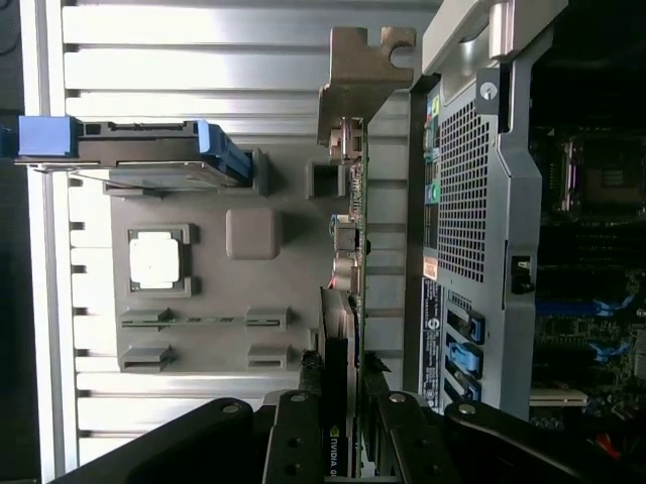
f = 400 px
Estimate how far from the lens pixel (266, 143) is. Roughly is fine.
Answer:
36 centimeters.
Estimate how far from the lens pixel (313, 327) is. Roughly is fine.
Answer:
37 centimeters.
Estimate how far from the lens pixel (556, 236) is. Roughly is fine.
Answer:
35 centimeters.
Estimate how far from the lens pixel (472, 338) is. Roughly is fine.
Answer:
23 centimeters.
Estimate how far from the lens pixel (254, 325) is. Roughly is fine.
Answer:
34 centimeters.
